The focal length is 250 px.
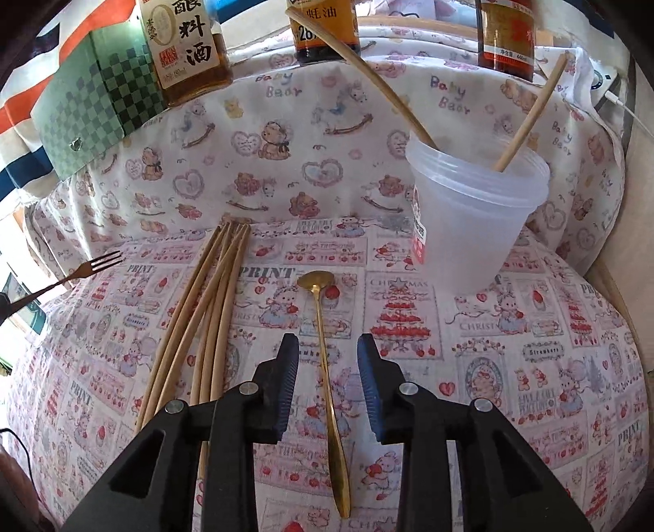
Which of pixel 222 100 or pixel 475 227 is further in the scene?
pixel 222 100

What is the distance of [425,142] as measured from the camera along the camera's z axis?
12.9cm

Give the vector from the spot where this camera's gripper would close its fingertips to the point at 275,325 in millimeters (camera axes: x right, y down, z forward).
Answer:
(-38, -1, 43)

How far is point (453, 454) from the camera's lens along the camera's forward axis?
100mm

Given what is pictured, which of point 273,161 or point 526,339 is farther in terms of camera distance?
point 273,161

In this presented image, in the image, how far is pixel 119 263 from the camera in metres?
0.255

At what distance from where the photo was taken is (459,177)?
0.336 feet

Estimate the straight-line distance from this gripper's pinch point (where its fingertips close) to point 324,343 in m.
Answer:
0.030

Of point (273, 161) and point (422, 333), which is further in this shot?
point (273, 161)

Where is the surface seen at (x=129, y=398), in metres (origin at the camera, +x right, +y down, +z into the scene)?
(-0.158, 0.098, 0.136)

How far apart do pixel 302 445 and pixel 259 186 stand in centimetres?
20.9

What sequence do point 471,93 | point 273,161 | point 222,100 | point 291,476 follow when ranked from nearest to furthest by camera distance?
point 291,476, point 471,93, point 222,100, point 273,161

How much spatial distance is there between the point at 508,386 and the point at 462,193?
0.398 feet

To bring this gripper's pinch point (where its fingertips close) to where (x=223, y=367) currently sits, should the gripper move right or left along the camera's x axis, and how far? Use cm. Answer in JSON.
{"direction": "left", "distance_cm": 7.1}

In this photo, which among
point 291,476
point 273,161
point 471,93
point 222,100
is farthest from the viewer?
point 273,161

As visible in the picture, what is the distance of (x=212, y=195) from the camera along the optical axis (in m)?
0.221

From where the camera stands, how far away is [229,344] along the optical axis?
0.165 m

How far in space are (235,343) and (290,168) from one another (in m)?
0.150

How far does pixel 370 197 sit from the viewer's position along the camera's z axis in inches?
8.67

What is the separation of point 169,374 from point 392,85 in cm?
26.5

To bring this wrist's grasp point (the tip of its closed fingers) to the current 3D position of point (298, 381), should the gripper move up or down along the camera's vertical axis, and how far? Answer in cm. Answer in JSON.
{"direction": "down", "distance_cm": 2.8}

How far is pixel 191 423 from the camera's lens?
6.1 centimetres

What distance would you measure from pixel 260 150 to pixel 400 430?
21.3 cm

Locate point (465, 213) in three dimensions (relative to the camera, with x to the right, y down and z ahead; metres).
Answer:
(0.073, -0.033, 0.115)

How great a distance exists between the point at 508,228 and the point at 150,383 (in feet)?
0.860

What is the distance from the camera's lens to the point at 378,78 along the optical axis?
4.21 inches

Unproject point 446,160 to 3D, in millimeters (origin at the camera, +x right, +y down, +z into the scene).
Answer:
(58, -57, 103)
